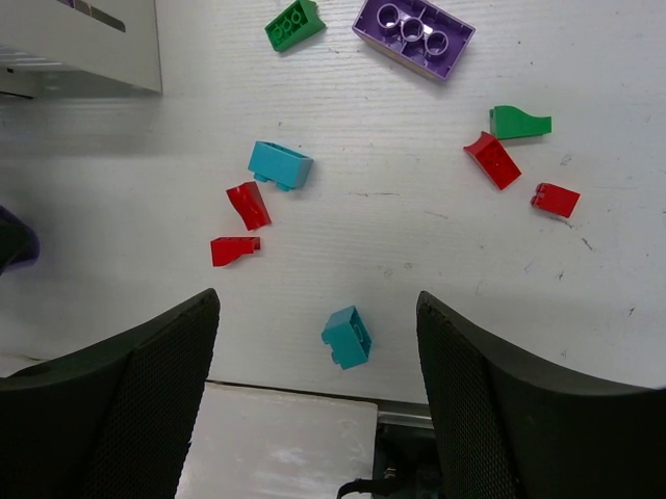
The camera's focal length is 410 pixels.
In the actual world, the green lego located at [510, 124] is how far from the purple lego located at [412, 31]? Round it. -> 3 in
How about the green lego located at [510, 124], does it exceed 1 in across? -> nope
